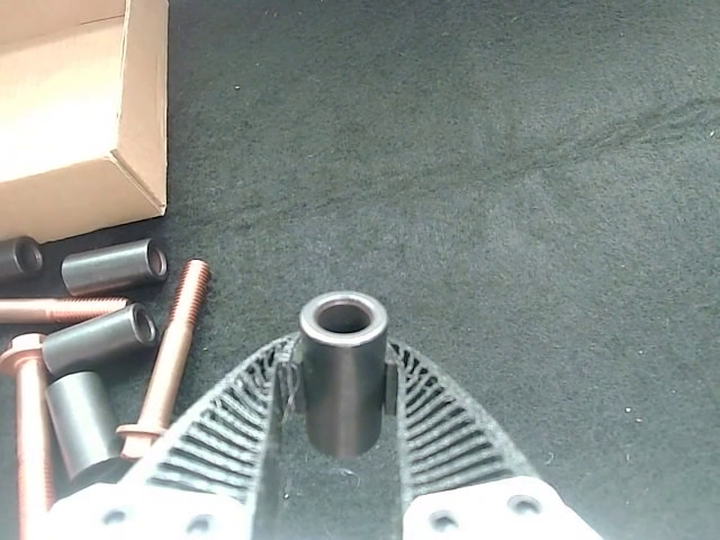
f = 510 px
Width of the grey sleeve near <343, 372> please.
1.9 centimetres

wondering how long the grey sleeve near <343, 372> is
A: 2.0 centimetres
B: 1.0 centimetres
C: 4.1 centimetres
C

